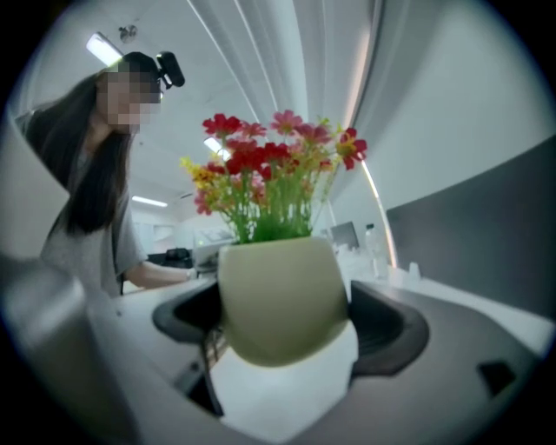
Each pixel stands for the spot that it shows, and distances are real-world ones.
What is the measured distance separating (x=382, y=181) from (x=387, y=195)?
11.0 centimetres

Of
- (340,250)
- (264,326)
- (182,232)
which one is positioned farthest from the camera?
(182,232)

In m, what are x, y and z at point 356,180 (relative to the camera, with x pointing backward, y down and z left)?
(-1.184, -0.400, -0.774)

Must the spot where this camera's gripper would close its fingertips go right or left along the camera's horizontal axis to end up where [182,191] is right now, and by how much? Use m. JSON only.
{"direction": "left", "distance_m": 3.475}

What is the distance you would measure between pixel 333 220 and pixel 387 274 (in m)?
2.378

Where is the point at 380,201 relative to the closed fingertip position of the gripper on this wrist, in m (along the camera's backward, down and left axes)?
(-0.764, -0.199, -0.786)

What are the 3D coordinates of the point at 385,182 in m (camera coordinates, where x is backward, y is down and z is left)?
(-0.737, -0.259, -0.721)

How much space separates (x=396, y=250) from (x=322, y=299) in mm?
539

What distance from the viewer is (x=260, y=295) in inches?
2.58

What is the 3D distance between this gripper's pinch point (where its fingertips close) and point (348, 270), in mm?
658

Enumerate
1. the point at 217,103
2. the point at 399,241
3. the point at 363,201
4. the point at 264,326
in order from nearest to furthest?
the point at 264,326
the point at 399,241
the point at 363,201
the point at 217,103

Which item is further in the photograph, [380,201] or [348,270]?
[380,201]

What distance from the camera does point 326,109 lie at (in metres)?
0.800

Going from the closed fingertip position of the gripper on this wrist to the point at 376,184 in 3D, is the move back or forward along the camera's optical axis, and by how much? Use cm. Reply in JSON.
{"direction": "forward", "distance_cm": 74.8}

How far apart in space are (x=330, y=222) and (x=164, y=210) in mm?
5902

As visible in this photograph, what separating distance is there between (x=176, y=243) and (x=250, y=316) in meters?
5.890

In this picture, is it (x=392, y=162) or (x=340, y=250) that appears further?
(x=340, y=250)

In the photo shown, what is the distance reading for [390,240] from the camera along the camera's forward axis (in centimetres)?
85.4

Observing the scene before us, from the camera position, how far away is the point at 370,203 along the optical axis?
3.433 feet

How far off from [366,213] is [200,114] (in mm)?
2896

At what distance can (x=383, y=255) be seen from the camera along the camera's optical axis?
0.412 metres

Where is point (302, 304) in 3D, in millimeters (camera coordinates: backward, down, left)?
(-65, 47, -13)

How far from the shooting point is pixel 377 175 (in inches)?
31.45

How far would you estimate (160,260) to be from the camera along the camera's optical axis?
1.905 metres

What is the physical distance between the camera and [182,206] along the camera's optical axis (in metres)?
4.567

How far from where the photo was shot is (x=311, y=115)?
0.973m

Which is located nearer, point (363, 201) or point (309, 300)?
point (309, 300)
